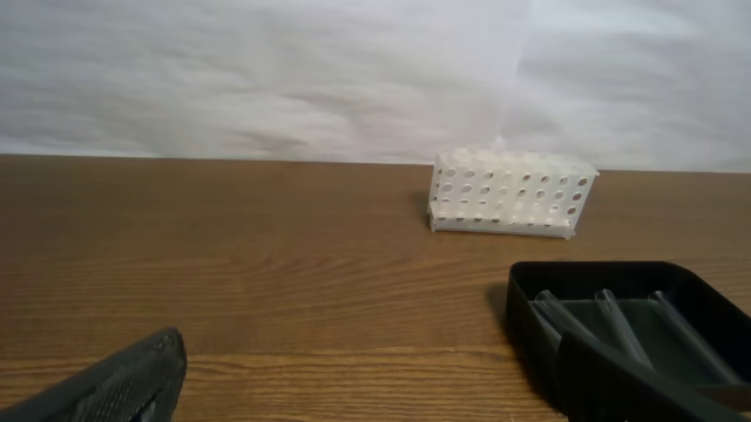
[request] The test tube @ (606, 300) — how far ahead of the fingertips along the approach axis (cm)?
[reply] 23.4 cm
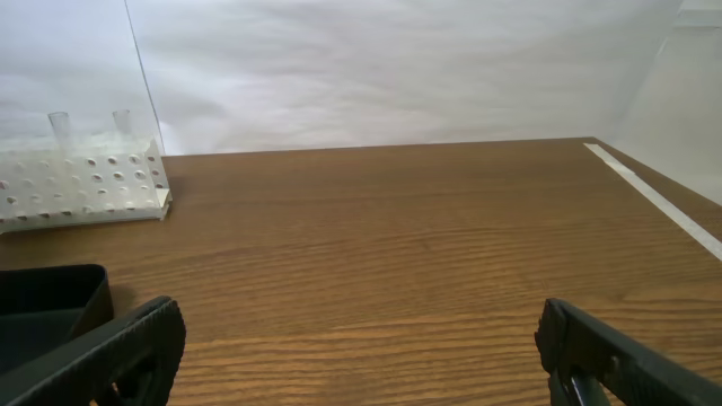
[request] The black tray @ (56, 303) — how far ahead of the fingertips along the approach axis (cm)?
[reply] 16.3 cm
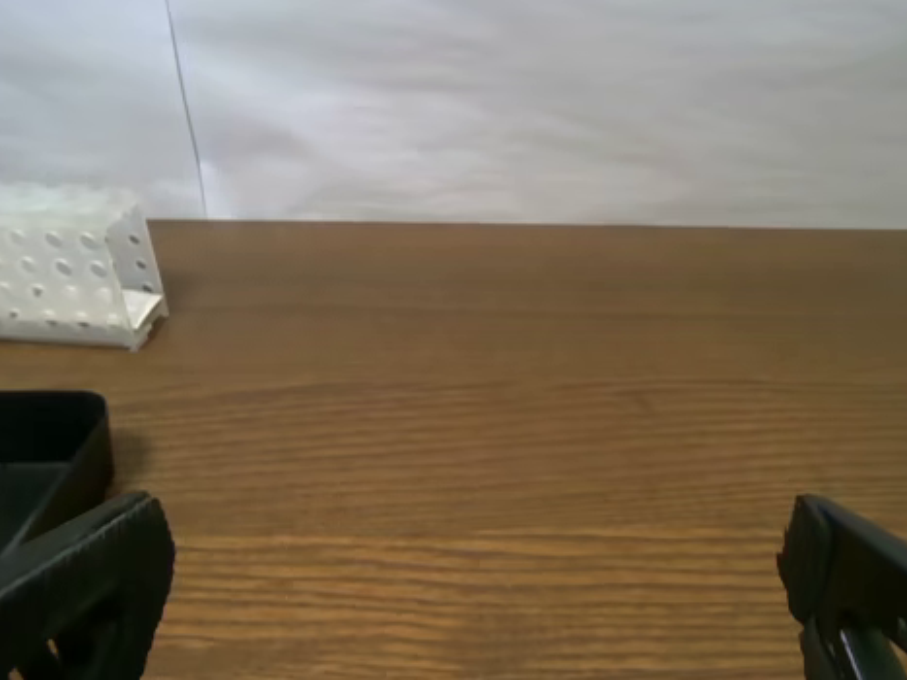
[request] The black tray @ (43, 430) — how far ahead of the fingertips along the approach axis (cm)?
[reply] 19.1 cm
